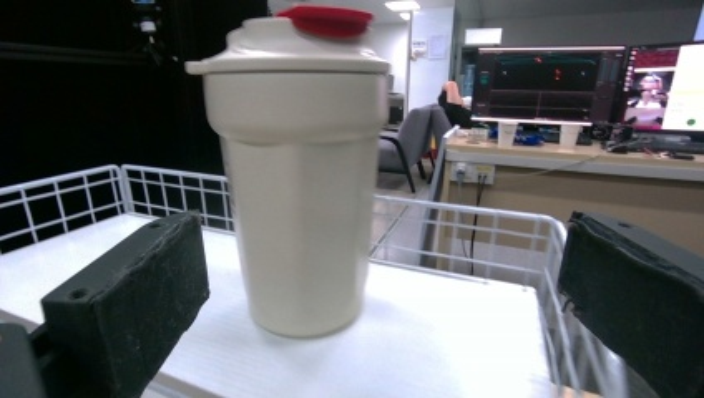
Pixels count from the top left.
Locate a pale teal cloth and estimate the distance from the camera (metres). not in this picture
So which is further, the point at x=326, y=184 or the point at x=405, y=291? point at x=405, y=291
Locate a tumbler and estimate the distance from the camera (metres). x=301, y=166, 0.157m
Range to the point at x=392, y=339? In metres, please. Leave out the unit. 0.194
